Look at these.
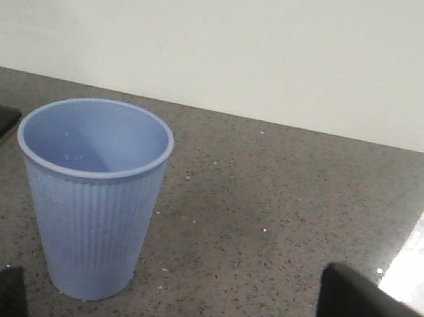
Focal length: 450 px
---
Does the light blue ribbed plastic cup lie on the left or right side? left
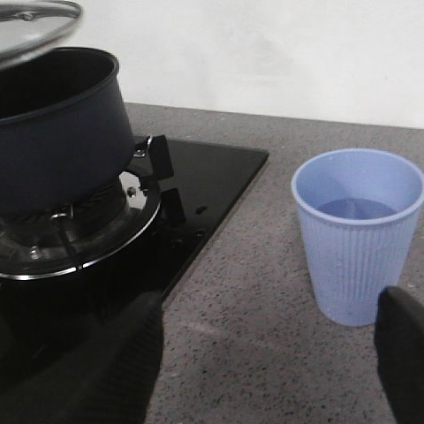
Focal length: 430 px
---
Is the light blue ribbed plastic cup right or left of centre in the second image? right
